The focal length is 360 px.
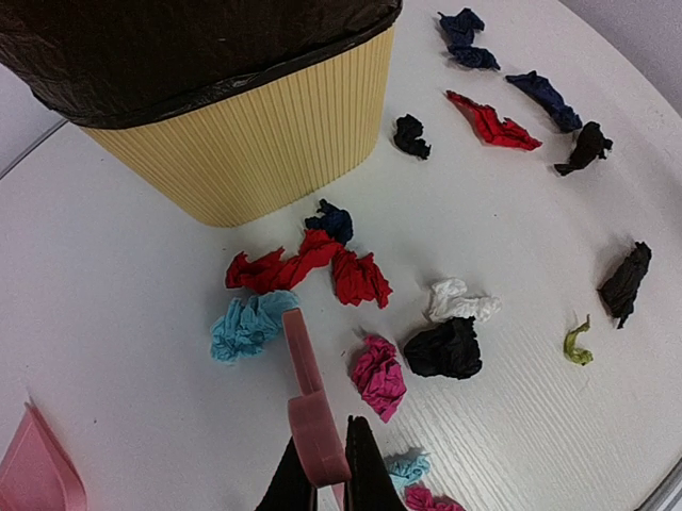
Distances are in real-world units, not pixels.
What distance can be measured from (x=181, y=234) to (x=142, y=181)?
0.084m

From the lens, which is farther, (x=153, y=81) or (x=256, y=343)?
(x=256, y=343)

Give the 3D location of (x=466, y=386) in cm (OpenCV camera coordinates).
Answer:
(10.0, 10.2, 24.3)

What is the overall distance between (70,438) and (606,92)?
69.1 cm

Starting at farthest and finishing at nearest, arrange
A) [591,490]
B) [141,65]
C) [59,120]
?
[59,120], [591,490], [141,65]

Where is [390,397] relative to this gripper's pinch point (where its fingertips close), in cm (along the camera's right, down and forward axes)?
(4.2, 5.2, 14.7)

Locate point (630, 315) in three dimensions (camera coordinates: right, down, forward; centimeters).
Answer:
(26.7, 5.9, 24.4)

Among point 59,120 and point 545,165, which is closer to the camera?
point 545,165

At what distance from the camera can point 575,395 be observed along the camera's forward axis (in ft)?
0.753

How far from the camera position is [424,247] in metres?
0.281

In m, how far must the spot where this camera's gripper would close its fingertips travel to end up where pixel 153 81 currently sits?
0.148

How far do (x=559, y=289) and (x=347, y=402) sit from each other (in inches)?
7.66

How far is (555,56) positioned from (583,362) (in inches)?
13.95

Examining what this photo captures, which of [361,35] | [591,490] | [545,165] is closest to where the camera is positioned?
[361,35]

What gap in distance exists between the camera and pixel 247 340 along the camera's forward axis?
0.845 feet

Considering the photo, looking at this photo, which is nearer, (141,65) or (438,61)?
(141,65)

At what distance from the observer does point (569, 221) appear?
277 millimetres

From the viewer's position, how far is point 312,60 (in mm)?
159

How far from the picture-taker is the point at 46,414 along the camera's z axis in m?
0.256

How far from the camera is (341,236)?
0.277m

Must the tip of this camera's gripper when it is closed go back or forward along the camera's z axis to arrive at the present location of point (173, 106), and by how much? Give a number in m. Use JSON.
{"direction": "forward", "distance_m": 0.052}

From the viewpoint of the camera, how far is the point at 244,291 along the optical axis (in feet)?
0.927

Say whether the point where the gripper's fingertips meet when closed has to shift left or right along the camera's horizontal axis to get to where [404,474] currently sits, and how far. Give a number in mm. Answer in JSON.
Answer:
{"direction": "right", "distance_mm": 52}

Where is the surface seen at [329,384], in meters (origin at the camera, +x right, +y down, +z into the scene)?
(-0.001, 0.099, 0.253)

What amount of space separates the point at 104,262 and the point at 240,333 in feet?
0.546

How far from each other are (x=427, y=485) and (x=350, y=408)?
0.086 metres

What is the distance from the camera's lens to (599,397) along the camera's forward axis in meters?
0.225
